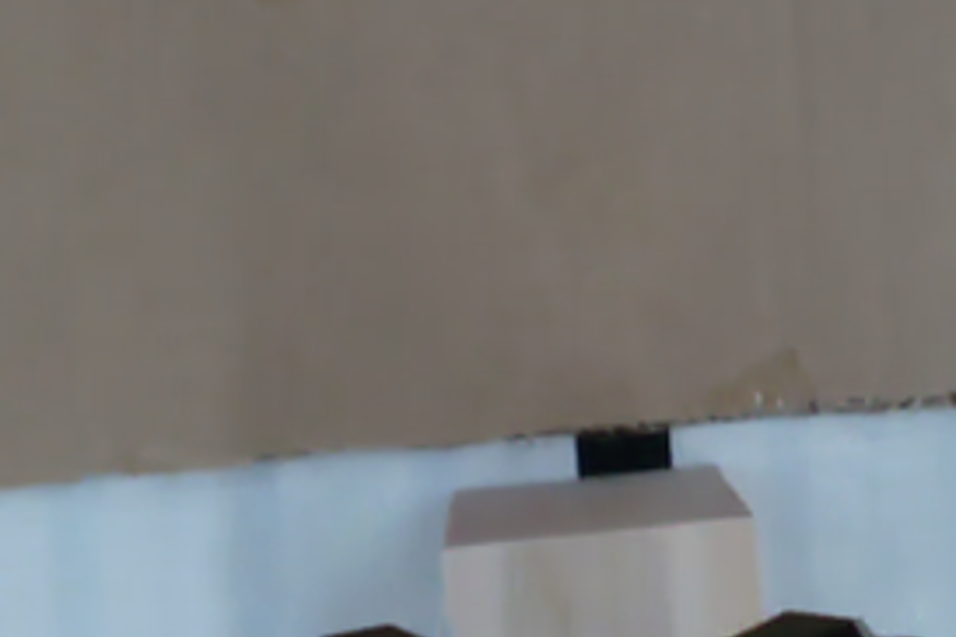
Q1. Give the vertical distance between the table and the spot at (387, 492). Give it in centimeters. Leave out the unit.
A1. 0.0

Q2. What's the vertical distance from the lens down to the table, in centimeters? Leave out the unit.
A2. 35.2

